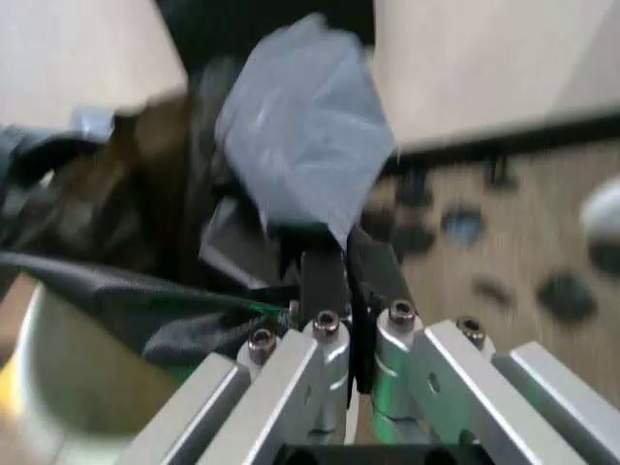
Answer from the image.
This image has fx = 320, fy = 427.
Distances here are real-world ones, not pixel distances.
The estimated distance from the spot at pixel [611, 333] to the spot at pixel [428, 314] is 20 cm.
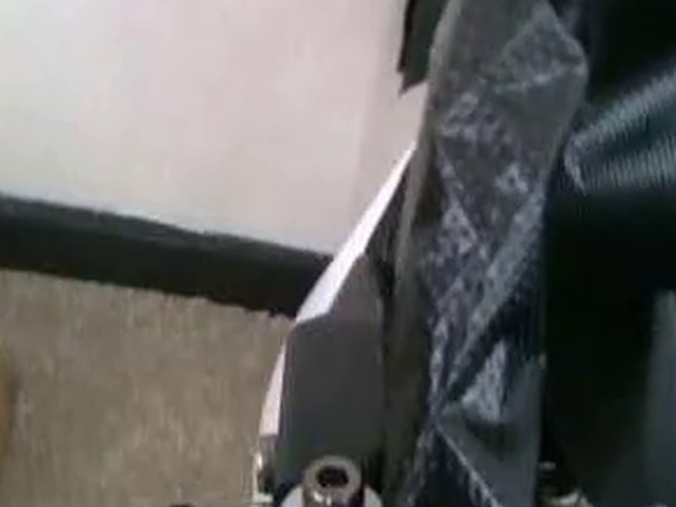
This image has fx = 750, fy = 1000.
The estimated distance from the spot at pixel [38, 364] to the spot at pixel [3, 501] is 7 cm.
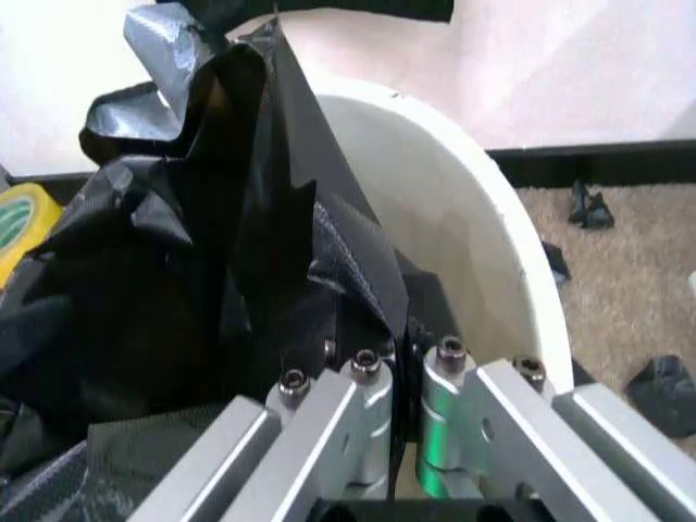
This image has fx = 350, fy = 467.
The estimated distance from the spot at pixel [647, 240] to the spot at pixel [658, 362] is 12 cm.
